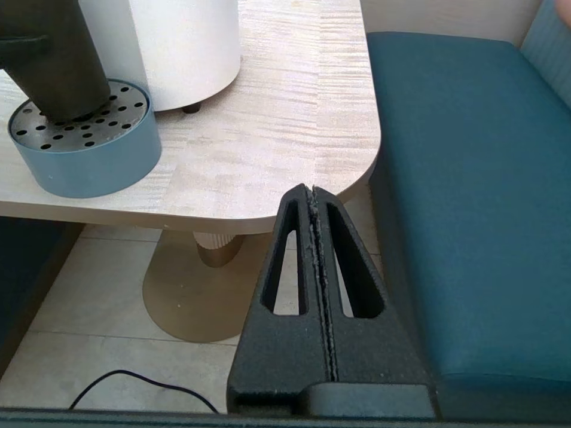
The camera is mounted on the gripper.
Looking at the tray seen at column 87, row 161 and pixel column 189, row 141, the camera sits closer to the tray seen at column 87, row 161.
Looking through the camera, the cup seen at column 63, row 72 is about twenty-nine centimetres away.
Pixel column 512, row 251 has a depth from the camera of sixty-nine centimetres.
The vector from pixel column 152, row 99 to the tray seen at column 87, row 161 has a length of twelve centimetres.
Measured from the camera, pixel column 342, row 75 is fifty centimetres away.
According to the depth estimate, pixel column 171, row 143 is thirty-nine centimetres from the camera.
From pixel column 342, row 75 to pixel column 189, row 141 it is twenty-three centimetres.
